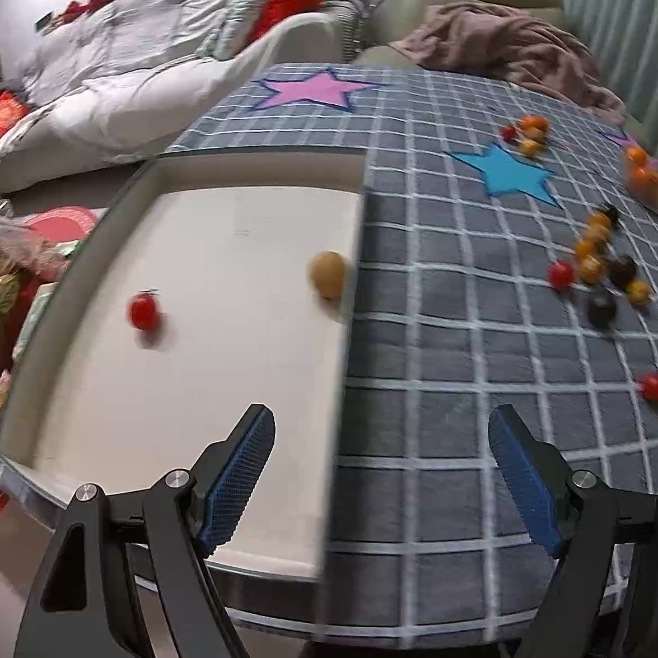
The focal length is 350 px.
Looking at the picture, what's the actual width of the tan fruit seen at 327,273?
2.1 cm
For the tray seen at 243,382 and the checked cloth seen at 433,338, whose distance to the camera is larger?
the checked cloth
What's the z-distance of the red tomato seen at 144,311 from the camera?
16.9 cm
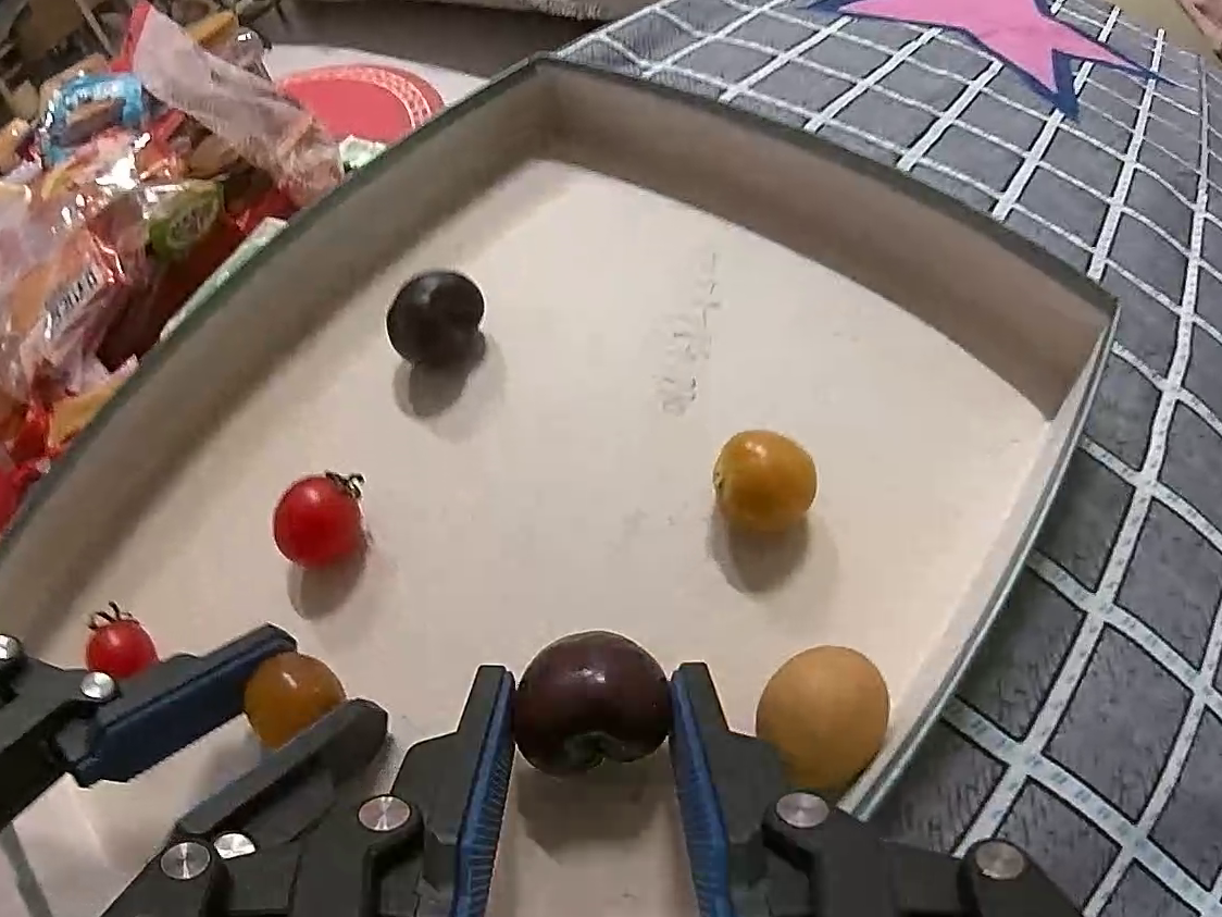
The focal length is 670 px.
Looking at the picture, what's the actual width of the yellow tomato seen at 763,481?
2.2 cm
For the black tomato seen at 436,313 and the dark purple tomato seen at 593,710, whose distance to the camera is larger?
the black tomato
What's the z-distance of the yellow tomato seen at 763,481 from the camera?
13.0 cm
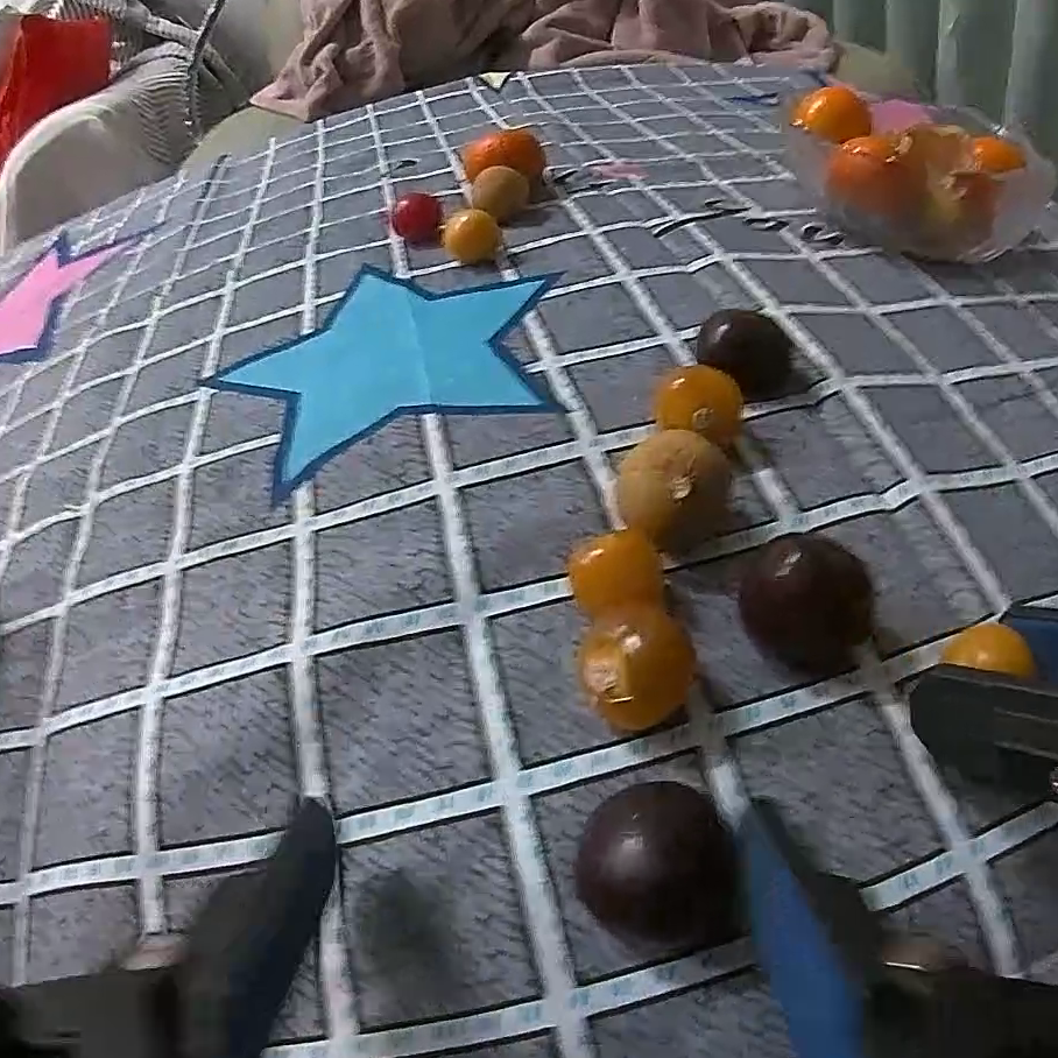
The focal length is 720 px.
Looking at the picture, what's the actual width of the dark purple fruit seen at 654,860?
2.6 cm
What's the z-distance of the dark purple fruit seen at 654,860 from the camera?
10.3 cm
